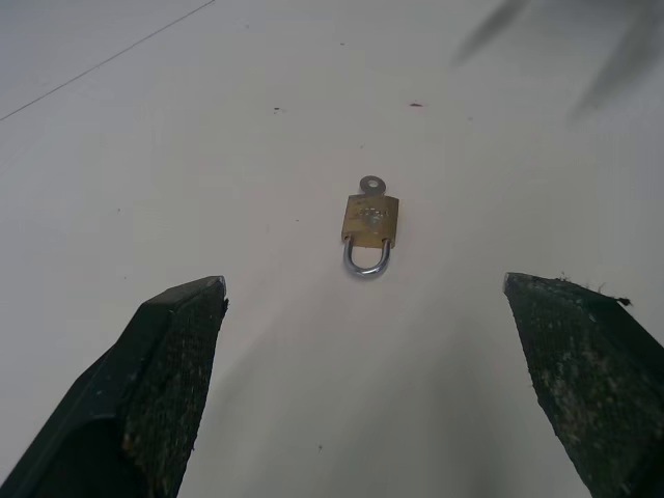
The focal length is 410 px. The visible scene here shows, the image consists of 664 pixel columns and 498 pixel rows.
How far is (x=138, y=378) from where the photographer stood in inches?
2.37

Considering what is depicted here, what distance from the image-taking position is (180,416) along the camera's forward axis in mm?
72

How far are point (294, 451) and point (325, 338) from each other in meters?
0.042

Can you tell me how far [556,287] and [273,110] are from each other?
0.198 m

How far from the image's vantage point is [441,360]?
0.448 ft

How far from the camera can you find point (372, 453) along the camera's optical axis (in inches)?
4.79

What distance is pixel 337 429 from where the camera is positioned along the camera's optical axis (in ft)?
0.425

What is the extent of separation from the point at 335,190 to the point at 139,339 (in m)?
0.143

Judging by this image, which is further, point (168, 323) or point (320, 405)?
point (320, 405)

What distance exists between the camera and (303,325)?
0.158 metres

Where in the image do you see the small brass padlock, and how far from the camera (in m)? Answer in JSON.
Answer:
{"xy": [369, 221], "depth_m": 0.178}

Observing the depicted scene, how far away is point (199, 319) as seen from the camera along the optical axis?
0.279ft

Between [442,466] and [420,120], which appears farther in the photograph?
[420,120]

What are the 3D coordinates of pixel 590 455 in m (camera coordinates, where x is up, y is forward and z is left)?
(-0.036, 0.071, -0.045)

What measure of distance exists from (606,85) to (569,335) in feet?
0.714

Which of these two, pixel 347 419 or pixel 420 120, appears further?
pixel 420 120

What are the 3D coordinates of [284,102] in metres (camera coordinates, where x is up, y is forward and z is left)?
(0.089, 0.243, 0.028)

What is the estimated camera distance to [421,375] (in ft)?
0.446
